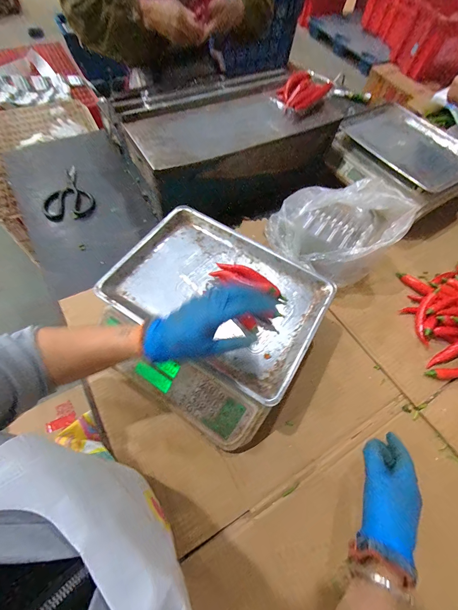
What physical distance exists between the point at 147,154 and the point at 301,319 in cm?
45.3

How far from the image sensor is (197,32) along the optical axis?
750mm

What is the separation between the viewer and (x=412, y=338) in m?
0.552

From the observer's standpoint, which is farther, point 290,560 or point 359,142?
point 359,142

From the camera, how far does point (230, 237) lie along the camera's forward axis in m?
0.519

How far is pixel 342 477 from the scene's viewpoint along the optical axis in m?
0.441

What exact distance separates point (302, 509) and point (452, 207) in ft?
2.788

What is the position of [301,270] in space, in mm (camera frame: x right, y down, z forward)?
(131, -61, 486)

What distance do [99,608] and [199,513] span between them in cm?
25.4

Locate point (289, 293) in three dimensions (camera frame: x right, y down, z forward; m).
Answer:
(0.107, -0.021, 0.477)

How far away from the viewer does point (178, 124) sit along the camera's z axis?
0.579m

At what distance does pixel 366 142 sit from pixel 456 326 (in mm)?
539

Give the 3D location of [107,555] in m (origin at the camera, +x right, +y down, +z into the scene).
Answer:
(-0.079, 0.163, 0.176)

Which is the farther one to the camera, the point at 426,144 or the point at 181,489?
the point at 426,144

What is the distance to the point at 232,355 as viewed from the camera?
1.367ft

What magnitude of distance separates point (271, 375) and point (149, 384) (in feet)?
0.679

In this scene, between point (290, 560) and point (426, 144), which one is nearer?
point (290, 560)

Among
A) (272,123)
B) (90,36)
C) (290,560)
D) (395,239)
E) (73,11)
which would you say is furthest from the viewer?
(90,36)

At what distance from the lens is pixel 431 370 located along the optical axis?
51.6 centimetres

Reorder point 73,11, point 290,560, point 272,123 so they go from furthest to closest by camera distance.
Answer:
1. point 73,11
2. point 272,123
3. point 290,560

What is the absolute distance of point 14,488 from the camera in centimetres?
17.4

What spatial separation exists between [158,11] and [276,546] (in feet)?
3.820

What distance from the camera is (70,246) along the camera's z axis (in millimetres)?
627
